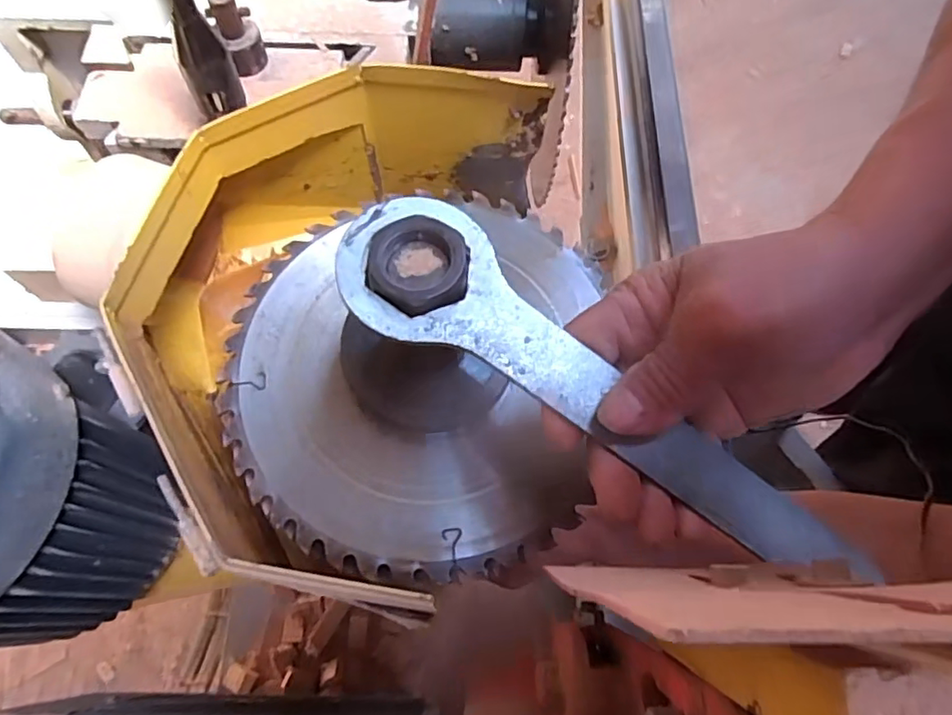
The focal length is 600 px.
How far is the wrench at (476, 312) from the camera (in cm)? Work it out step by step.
Opposite edges: (337, 251), (878, 570)
True size across the view: about 26.1 cm
Size in the image = sqrt((878 - 337)^2 + (570 - 251)^2) = 628 px
Depth = focal length * true size / size in the image = 600 * 26.1 / 628 = 24.9 cm
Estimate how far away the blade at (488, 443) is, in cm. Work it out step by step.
Opposite edges: (229, 453), (582, 453)
True size across the view: about 21.0 cm
Size in the image = 582 - 229 = 353 px
Depth = focal length * true size / size in the image = 600 * 21.0 / 353 = 35.7 cm
